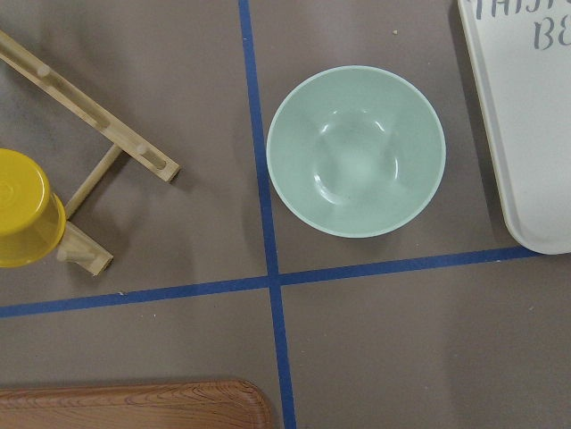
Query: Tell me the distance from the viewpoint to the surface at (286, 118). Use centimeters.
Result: Somewhere near 33 centimeters.
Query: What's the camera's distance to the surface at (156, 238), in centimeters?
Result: I'd say 37 centimeters.
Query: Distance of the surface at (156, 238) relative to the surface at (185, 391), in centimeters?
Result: Estimated: 13 centimeters.
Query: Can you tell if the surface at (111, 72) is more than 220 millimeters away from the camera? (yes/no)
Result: yes
